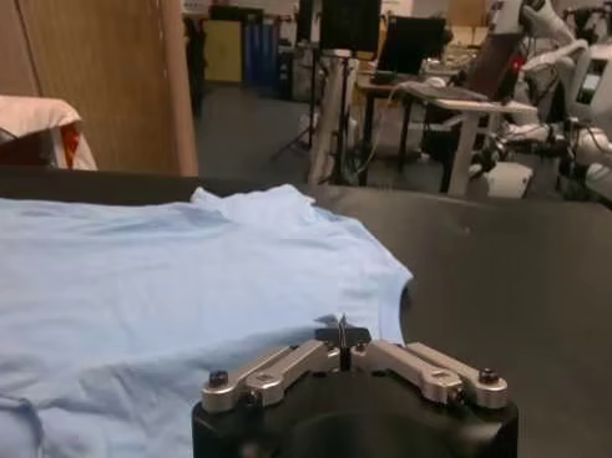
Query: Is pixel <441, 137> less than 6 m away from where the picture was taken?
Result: Yes.
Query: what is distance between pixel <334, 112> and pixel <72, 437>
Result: Roughly 2.39 m.
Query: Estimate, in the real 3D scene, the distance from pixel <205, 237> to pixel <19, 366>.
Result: Roughly 0.21 m.
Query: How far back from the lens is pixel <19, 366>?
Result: Roughly 0.28 m.
